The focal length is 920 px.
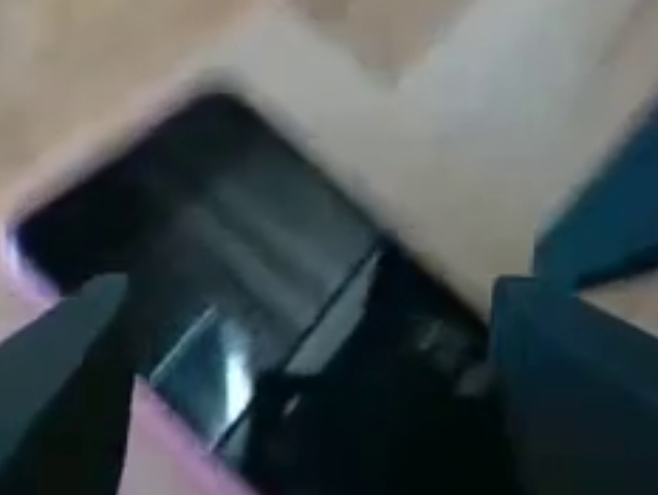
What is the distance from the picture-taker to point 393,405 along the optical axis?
0.638 ft

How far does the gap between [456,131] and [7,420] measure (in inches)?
7.21

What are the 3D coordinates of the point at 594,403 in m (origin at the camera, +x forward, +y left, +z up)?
(0.086, -0.023, -0.014)

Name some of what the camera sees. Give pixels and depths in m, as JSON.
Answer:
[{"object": "phone", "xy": [261, 352], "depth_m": 0.189}]

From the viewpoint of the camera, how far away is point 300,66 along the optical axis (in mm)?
230

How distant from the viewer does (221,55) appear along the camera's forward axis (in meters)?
0.223

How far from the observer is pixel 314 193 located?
0.212 m

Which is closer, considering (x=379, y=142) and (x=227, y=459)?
(x=227, y=459)

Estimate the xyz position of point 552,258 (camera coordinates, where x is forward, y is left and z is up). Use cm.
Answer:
(16.3, -3.8, -0.1)

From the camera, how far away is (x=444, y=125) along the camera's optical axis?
236mm

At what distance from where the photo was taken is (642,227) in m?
0.149

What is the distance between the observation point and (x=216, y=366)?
18.5 cm

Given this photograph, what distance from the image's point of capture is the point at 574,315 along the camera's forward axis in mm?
96

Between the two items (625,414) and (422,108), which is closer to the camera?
(625,414)

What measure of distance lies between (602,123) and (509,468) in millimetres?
107

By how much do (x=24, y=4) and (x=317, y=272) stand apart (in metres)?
0.096

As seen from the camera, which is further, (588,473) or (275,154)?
(275,154)

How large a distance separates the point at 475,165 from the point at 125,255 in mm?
93
